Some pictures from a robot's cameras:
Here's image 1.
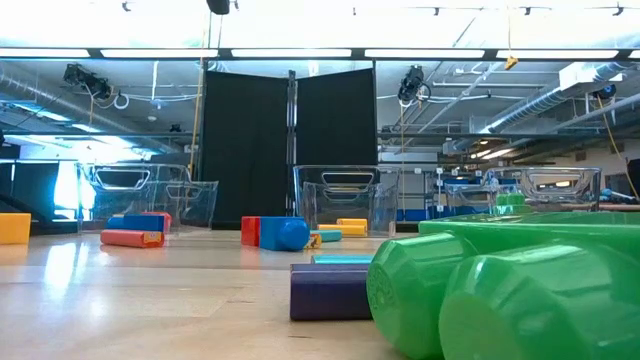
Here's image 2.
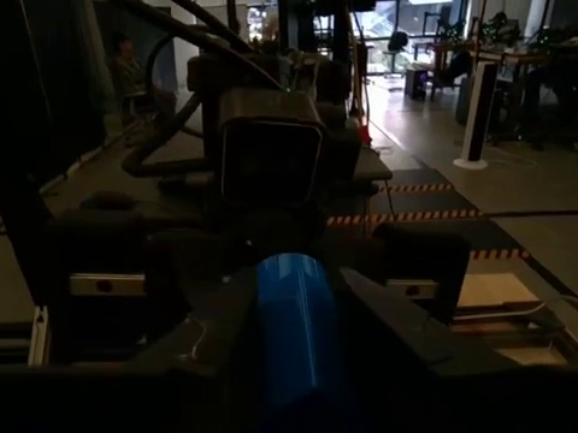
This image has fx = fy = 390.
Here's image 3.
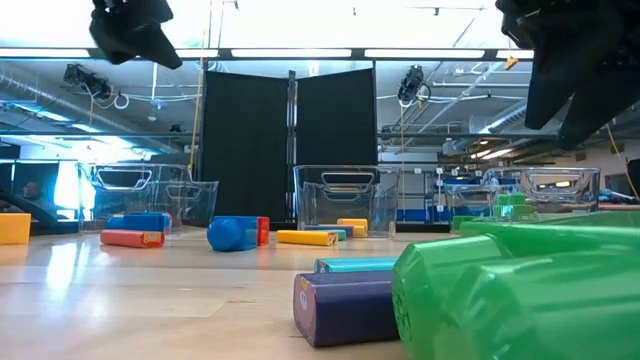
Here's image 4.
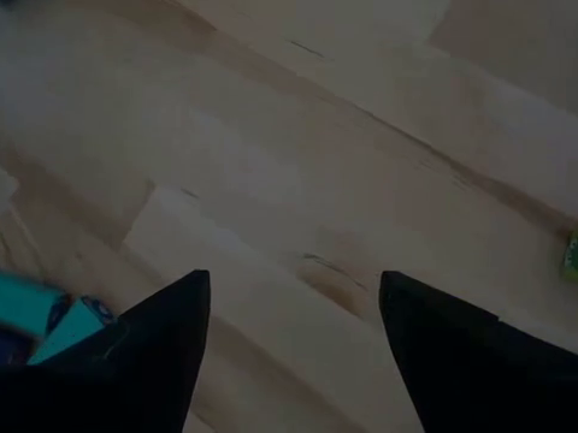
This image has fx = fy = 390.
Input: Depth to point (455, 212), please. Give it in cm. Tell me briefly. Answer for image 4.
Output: 20 cm or so.
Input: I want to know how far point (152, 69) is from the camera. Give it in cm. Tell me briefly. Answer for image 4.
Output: Roughly 22 cm.
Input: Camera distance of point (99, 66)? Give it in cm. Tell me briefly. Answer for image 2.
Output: Looks like 367 cm.
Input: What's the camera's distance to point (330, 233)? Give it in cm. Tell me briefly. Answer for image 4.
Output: Somewhere near 20 cm.
